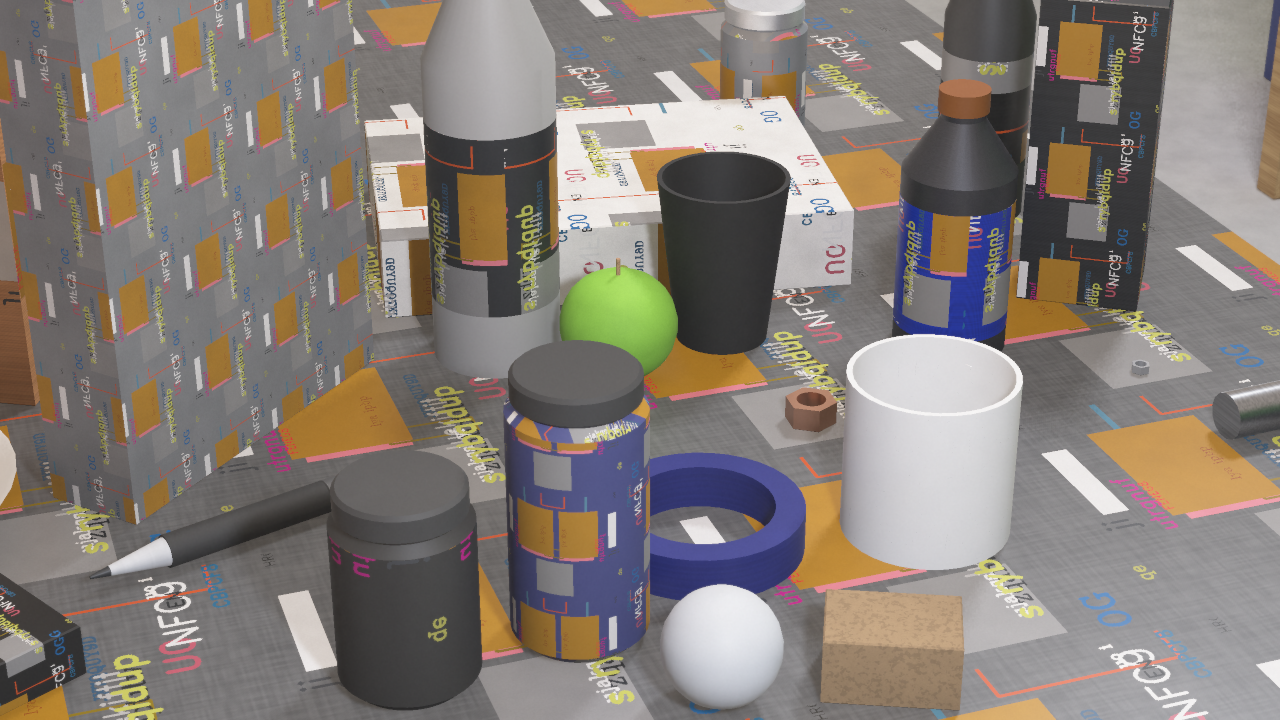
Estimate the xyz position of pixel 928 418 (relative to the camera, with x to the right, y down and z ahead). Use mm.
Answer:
(141, 29, 1111)

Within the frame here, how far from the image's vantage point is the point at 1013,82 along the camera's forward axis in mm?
1486

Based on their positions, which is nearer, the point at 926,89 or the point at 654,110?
the point at 654,110

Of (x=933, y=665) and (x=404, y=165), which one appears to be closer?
(x=933, y=665)

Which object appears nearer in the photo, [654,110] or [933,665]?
[933,665]

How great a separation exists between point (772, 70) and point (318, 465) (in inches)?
20.30

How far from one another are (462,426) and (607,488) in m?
0.267

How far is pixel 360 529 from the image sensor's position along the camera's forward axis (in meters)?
1.002

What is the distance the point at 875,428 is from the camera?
112.9cm

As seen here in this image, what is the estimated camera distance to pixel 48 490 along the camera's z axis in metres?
1.222

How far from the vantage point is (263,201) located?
1.223 metres

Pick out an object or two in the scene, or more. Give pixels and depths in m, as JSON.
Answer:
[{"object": "box", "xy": [892, 649], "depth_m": 1.033}, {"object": "mug", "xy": [925, 460], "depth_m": 1.122}]

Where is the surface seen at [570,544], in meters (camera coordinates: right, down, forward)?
(-0.032, 0.085, 1.042)

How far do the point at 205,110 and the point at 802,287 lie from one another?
0.436 meters

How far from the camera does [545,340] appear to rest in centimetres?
134.0

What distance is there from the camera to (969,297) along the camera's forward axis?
1.328 m

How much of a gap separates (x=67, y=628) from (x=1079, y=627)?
48.2 centimetres

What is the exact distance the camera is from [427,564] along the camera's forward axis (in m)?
1.006
